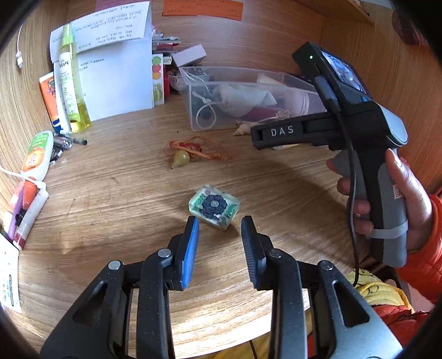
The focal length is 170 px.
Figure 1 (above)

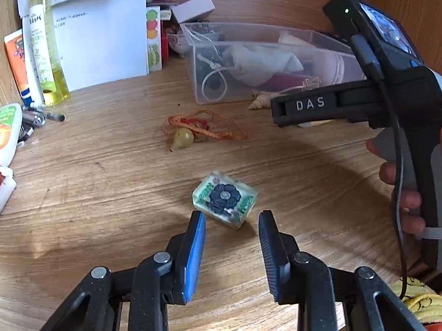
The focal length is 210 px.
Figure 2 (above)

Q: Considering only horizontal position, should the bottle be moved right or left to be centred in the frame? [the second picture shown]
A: right
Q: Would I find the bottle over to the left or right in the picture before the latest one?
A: left
